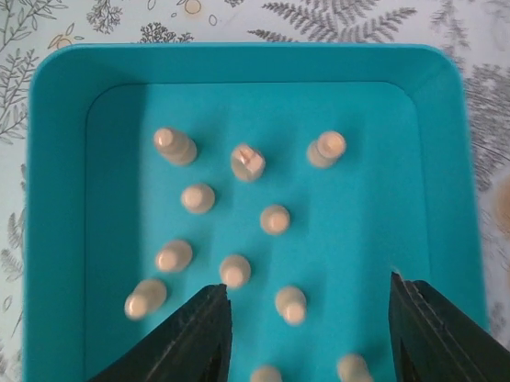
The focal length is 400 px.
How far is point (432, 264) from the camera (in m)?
0.218
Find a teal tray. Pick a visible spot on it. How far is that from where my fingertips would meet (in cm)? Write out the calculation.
Where the fingertips would meet: pixel (318, 305), depth ≈ 9.5 cm
Teal tray: pixel (382, 209), depth ≈ 22.3 cm
Forward = object depth − fingertip depth = 22.3 − 9.5 = 12.8 cm
Right of the fingertips ≈ 3.9 cm
Down from the fingertips ≈ -0.9 cm
Straight-line distance = √(forward² + right² + down²) = √(12.8² + 3.9² + (-0.9)²) = 13.4 cm
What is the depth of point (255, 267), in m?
0.210
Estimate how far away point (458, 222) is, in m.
0.186
